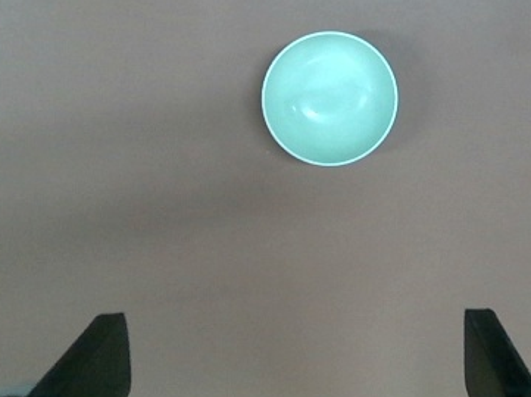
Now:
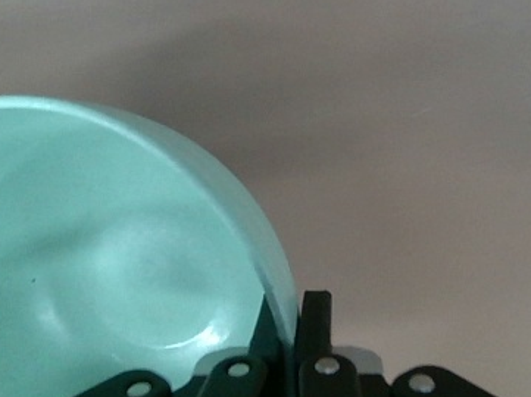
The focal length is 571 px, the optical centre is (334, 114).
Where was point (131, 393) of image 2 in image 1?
on the gripper
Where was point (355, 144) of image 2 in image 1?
[227, 165]
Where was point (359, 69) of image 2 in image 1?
[234, 121]
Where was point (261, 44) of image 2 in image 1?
[179, 101]
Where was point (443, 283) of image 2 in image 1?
[274, 261]
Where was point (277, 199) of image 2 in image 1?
[176, 197]
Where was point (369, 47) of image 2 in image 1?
[241, 109]
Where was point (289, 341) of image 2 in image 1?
on the gripper
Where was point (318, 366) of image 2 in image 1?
on the gripper
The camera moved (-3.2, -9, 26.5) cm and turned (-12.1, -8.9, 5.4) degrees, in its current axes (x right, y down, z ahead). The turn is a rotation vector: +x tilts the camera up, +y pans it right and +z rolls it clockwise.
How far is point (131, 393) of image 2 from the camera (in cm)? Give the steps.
Match in image 1: it moves with the camera, so can't triangulate
Estimated depth ≈ 10.7 cm
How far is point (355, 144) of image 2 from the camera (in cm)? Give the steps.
Match in image 1: (227, 165)
Lens distortion: small
With the camera's turn undone = (227, 165) rotated by (12.1, 8.9, -5.4) degrees = (316, 50)
Shift in y = 50 − 144 = -94 px
Pixels from centre = 50 − 114 = -64 px
Depth = (focal length × move down − pixels from centre × move ahead) / shift = (571 × (-9) − (-64) × 26.5) / (-94) = (-5139 − (-1696)) / (-94) = -3443 / (-94) = 36.6 cm
